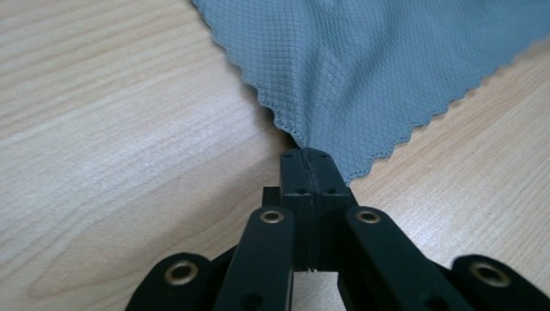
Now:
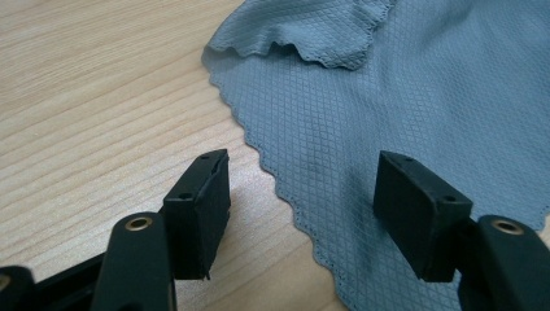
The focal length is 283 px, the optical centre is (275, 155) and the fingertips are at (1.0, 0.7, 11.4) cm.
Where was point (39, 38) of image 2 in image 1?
out of view
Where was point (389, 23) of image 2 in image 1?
out of view
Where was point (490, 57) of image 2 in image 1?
out of view
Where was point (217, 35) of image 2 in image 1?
out of view
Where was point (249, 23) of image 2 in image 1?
out of view
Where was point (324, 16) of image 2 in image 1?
out of view
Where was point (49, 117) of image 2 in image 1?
out of view
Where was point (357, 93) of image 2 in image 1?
[312, 1]
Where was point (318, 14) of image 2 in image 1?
out of view
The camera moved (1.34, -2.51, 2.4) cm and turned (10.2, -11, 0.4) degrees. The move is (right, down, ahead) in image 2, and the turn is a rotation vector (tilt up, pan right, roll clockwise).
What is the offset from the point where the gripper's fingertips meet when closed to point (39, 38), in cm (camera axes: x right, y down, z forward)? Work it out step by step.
Match in image 1: out of view, so can't triangulate
Estimated depth ≈ 15.8 cm
Right of the camera ≈ -13.3 cm
Down from the camera ≈ -6.7 cm
From the fingertips = (right, down, depth) − fingertips = (-13.3, -6.7, 15.8) − (1.0, 0.7, 11.4) = (-14.3, -7.4, 4.4) cm
Between the fingers? no
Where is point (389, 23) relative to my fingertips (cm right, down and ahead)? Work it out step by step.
Match in image 1: out of view, so can't triangulate
Estimated depth ≈ 16.0 cm
Right of the camera = (x − centre x) × depth / focal length = (389 − 275) × 16.0 / 283 = 6.4 cm
Down from the camera = (y − centre y) × depth / focal length = (23 − 155) × 16.0 / 283 = -7.5 cm
From the fingertips = (right, down, depth) − fingertips = (6.4, -7.5, 16.0) − (1.0, 0.7, 11.4) = (5.4, -8.2, 4.6) cm
Between the fingers? no
